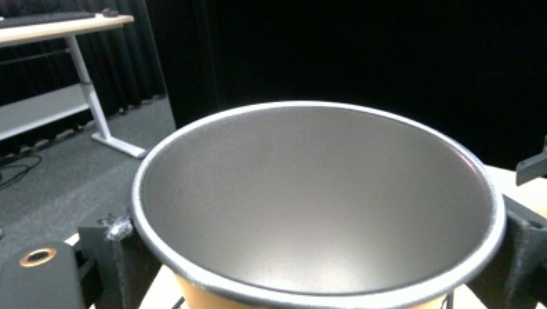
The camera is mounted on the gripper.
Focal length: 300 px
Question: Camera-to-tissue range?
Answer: I can't answer that: there isn't a tissue in the photo.

Question: Would you say point (6, 127) is behind point (379, 134), depth-wise, from the camera's view? (yes/no)
Answer: yes

Question: What's farther from the viewpoint: point (122, 112) or point (231, 157)?
Answer: point (122, 112)

